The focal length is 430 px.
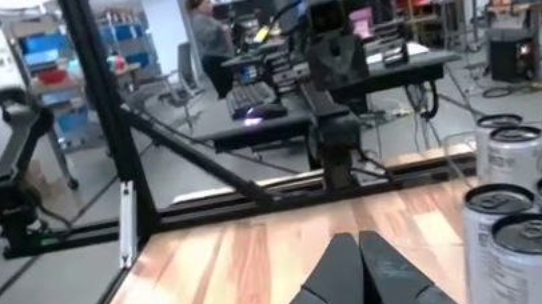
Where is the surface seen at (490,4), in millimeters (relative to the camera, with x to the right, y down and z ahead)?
(2568, -1724, 4942)

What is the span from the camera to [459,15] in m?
5.069

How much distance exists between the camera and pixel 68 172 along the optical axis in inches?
183.59

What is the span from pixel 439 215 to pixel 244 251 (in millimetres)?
311

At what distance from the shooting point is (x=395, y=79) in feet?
4.156

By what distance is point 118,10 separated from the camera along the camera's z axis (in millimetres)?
5013

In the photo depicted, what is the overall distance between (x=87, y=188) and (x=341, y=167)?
4.123 meters

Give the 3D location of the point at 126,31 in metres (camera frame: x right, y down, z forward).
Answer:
(-1.607, -1.344, 5.078)

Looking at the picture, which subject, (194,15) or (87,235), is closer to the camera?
(87,235)

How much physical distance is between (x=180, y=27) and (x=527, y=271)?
204.47 inches

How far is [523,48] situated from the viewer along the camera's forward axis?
15.684 feet

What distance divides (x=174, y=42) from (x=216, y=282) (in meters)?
4.854

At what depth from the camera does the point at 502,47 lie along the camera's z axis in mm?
4918

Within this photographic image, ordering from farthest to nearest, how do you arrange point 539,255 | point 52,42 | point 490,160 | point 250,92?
point 52,42 > point 250,92 > point 490,160 > point 539,255

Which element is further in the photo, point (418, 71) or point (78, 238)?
point (418, 71)

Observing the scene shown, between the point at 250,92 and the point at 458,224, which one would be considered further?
the point at 250,92

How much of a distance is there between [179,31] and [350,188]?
4.701 m

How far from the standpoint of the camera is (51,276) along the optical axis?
278.8cm

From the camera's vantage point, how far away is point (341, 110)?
77.2 cm

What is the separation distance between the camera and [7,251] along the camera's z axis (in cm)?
84.9

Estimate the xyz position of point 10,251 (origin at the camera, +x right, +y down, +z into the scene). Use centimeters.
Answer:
(-49.3, 19.0, 84.7)

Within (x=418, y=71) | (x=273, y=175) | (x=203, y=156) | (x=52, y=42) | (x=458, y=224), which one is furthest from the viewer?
(x=52, y=42)

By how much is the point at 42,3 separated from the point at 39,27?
0.246 metres
